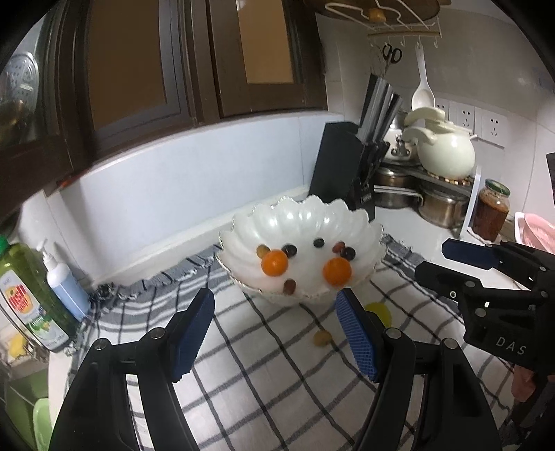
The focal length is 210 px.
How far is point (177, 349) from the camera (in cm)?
6.7
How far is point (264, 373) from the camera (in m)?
0.22
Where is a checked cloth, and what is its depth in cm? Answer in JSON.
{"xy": [259, 389], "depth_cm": 20.5}
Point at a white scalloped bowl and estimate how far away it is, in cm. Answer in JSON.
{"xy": [288, 221], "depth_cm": 46.1}
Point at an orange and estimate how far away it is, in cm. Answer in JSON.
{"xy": [274, 263], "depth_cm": 33.9}
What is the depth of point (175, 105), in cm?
41.6
